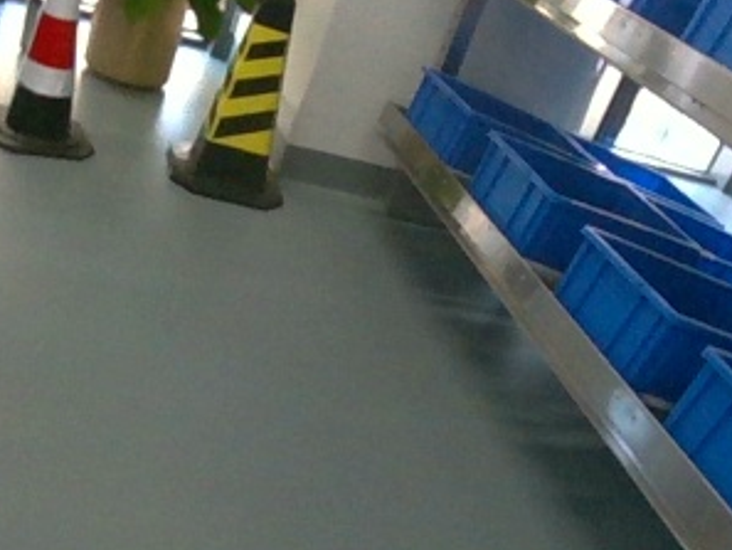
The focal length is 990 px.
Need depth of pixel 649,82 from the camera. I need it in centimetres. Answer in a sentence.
The estimated depth of pixel 649,82 from the camera is 191.3 centimetres.
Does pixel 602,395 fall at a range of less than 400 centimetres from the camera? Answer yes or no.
yes
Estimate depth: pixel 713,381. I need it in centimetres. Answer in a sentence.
The estimated depth of pixel 713,381 from the camera is 168.9 centimetres.
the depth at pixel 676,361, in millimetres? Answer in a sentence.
Pixel 676,361 sits 1826 millimetres from the camera.
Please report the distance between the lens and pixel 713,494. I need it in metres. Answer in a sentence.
The range from the camera to pixel 713,494 is 1.587 metres.
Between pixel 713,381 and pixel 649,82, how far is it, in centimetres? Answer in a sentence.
Taking depth into account, pixel 649,82 and pixel 713,381 are 59.8 centimetres apart.
